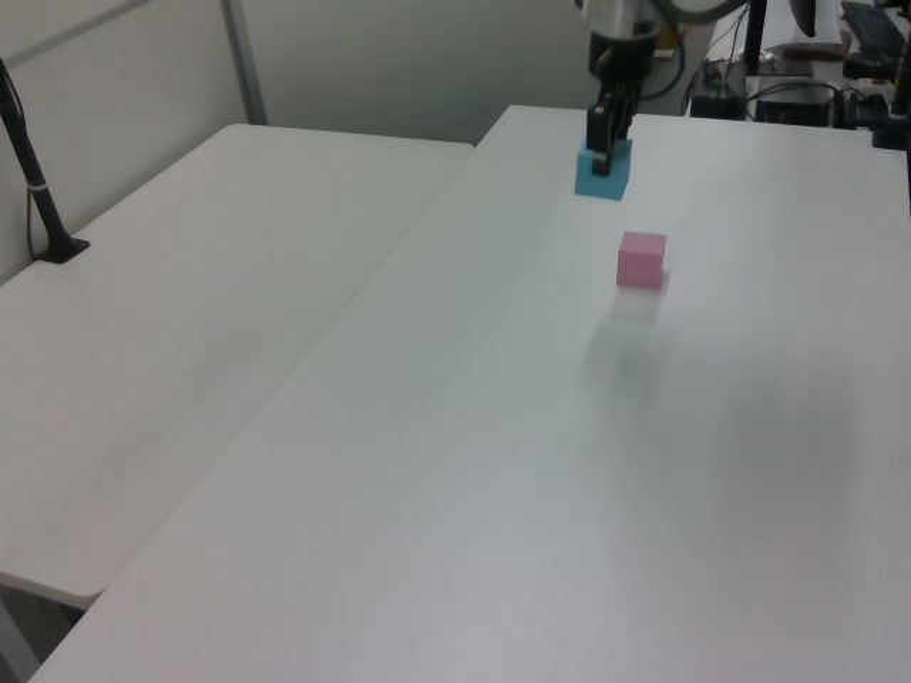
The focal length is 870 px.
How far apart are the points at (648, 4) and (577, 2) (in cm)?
11.9
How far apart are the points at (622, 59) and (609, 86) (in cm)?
3.6
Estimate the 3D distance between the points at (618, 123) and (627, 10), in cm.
14.0
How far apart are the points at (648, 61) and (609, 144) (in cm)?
10.5
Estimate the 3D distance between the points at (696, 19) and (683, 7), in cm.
2.0
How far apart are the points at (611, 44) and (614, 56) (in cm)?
1.3
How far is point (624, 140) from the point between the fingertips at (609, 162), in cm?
3.6
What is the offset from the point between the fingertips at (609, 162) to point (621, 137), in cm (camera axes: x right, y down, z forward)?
1.5, -3.4, 0.2
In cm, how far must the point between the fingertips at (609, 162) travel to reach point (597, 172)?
4.1
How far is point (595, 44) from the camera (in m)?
1.004
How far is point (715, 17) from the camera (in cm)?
85.2
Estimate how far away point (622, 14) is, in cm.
95.4
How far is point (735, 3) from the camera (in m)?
0.835
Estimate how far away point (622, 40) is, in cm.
98.5
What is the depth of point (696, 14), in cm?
84.8
